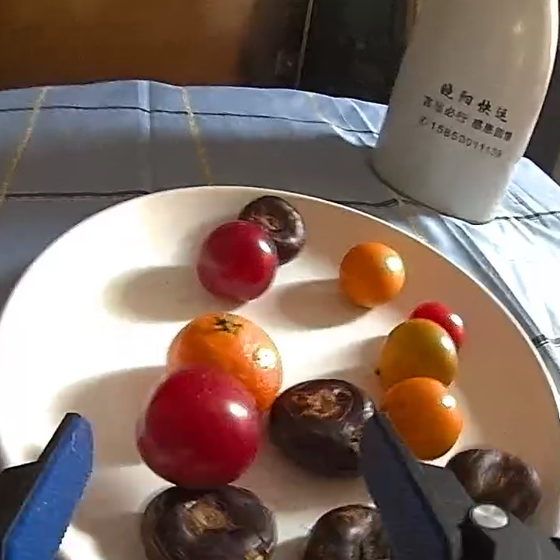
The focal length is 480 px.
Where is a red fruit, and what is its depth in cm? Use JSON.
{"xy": [200, 426], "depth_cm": 13.4}
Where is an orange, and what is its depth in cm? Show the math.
Location: (227, 347)
Endpoints: (178, 333), (282, 377)
Size in pixels = sqrt((282 - 178)**2 + (377 - 333)**2) = 113 px
Physical size ~ 4.3 cm
Depth = focal length * physical size / size in pixels = 480 * 4.3 / 113 = 18.3 cm
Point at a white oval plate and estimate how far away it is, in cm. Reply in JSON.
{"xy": [92, 288], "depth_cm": 22.5}
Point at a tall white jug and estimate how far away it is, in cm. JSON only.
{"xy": [473, 71], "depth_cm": 31.6}
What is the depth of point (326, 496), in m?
0.174
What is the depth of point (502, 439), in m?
0.196
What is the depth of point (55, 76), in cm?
94.2
